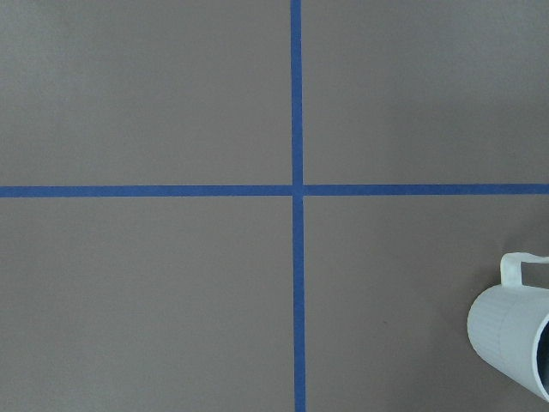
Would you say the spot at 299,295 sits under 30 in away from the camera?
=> yes
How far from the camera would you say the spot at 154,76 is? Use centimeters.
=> 36.6 cm
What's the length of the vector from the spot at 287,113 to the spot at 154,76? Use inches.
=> 5.0 in
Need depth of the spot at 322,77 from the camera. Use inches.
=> 14.6 in
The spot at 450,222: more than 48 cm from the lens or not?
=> no
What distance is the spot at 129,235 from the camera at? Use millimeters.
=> 358 mm
